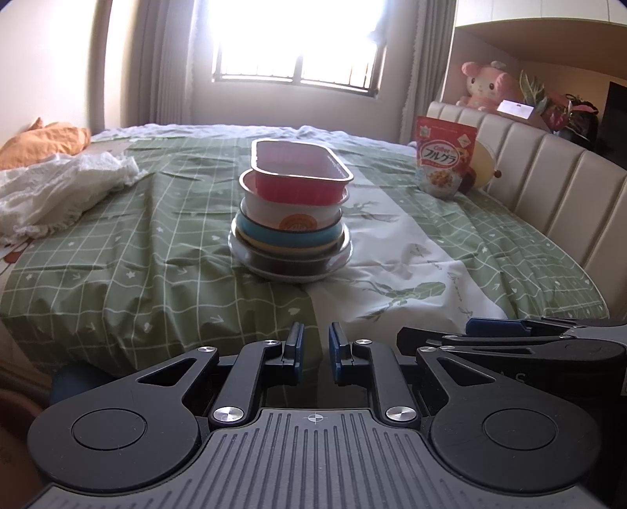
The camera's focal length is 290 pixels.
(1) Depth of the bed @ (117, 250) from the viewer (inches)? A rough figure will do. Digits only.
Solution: 15
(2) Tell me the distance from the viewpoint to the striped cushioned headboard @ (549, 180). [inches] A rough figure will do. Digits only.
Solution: 28
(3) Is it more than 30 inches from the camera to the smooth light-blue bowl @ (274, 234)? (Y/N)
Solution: N
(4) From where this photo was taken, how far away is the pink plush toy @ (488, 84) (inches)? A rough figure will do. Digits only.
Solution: 49
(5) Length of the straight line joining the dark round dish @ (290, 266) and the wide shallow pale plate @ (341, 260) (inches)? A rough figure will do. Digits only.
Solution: 3
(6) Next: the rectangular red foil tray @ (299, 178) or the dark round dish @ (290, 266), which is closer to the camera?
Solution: rectangular red foil tray
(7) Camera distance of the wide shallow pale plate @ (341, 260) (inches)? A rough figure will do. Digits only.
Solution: 16
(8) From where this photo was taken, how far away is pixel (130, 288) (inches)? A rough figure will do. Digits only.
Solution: 13
